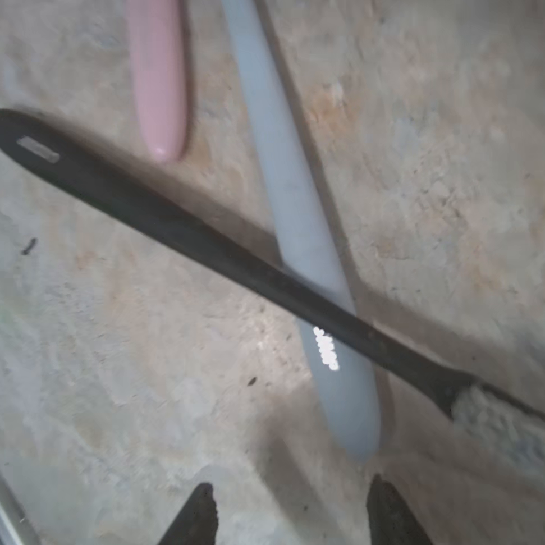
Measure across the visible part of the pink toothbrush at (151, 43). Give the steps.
Actual size ≈ 1.5 cm
Opposite edges: (130, 46), (182, 41)
Size in the image = √((182 − 130)² + (46 − 41)²) = 52 px
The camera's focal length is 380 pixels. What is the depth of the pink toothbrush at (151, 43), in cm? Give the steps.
Distance = focal length × actual size ÷ size in the image = 380 × 1.5 ÷ 52 = 11.0 cm
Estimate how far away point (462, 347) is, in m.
0.092
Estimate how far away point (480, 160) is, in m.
0.087
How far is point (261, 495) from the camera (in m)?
0.114
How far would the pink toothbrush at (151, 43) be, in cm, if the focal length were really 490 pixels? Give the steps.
Distance = focal length × actual size ÷ size in the image = 490 × 1.5 ÷ 52 = 14.1 cm
